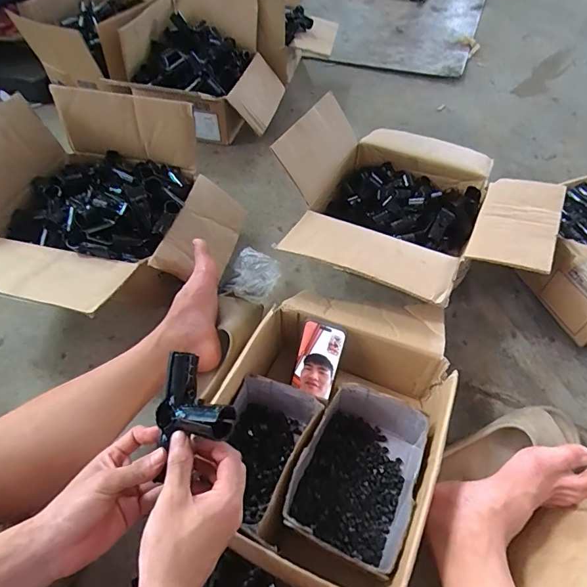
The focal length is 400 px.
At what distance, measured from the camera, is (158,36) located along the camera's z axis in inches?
44.03

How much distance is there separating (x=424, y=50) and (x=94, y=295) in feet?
4.938

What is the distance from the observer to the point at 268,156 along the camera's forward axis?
1118 millimetres

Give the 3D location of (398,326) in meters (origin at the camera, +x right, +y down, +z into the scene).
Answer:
(0.170, 0.052, 0.639)

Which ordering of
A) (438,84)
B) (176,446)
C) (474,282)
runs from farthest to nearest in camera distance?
(438,84) > (474,282) > (176,446)

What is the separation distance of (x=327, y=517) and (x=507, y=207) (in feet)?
2.109

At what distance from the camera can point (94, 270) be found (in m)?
0.688

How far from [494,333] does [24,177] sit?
1.013 m

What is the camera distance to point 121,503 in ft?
1.349

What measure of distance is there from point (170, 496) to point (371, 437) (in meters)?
0.372

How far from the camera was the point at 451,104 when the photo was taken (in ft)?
4.251

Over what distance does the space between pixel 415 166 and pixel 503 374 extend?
494 mm

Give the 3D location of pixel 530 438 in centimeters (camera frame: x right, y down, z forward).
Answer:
(33.5, 20.4, 55.8)

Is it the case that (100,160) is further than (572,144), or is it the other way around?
(572,144)

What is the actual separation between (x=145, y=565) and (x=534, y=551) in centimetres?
47.0

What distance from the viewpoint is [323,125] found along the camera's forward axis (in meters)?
0.837

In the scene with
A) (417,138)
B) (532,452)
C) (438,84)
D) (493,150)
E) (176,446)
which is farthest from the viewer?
(438,84)

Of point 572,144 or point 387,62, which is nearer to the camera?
point 572,144

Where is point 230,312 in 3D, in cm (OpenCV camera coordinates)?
(-11.2, 3.4, 70.8)

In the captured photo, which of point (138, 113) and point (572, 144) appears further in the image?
point (572, 144)

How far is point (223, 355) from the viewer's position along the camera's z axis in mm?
682

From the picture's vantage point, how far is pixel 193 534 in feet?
1.088

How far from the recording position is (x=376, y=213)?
2.819 ft
